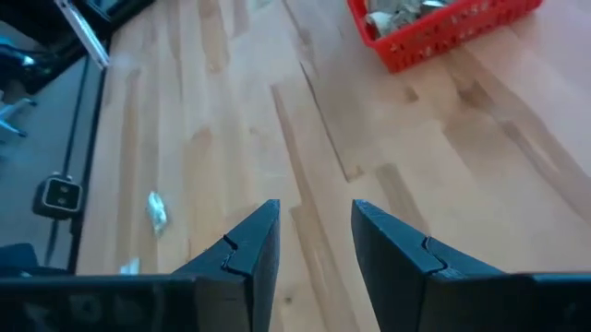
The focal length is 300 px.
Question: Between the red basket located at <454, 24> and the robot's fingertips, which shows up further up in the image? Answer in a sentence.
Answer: The red basket located at <454, 24> is further up in the image.

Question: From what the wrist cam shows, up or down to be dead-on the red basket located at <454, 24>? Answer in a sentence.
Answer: In image space, the end effector points at the red basket located at <454, 24> after moving up.

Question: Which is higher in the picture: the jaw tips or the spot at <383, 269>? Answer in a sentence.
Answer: The jaw tips are higher in the picture.

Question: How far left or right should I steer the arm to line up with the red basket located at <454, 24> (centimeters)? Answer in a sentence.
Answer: The left-right offset of the red basket located at <454, 24> with respect to the end effector is 11.7 cm right.

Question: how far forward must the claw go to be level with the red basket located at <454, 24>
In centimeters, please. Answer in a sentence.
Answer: Along the gripper's pointing direction, the red basket located at <454, 24> lies ahead of the fingertips by 16.5 cm.

